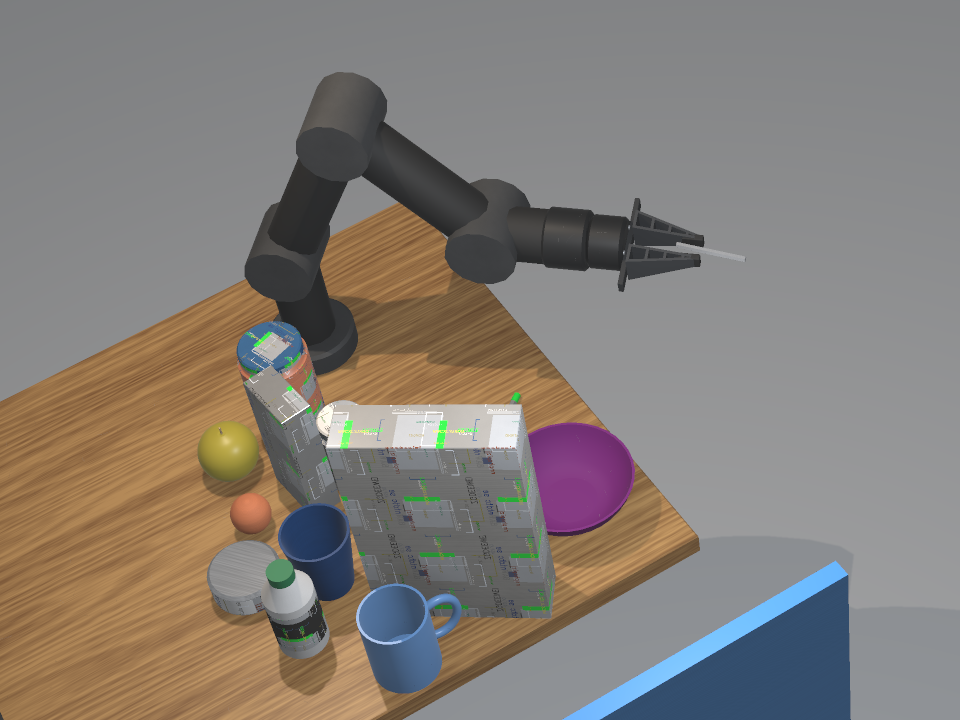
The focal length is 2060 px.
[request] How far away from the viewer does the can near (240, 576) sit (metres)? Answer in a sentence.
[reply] Seen from the camera, the can near (240, 576) lies at a depth of 2.32 metres.
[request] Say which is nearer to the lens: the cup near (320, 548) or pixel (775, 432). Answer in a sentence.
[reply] Of the cup near (320, 548) and pixel (775, 432), the shallower in depth is the cup near (320, 548).
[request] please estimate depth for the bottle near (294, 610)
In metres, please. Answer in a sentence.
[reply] The camera is separated from the bottle near (294, 610) by 2.21 metres.
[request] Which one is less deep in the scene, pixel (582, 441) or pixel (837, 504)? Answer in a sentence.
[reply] Comparing pixel (582, 441) with pixel (837, 504), the nearer to the camera is pixel (582, 441).
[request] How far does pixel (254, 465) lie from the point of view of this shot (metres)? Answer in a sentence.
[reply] The depth of pixel (254, 465) is 2.44 metres.
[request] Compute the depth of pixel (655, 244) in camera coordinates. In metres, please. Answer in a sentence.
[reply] From the lens, pixel (655, 244) is about 2.34 metres away.
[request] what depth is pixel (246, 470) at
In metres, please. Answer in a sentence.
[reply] Looking through the camera, pixel (246, 470) is about 2.43 metres away.
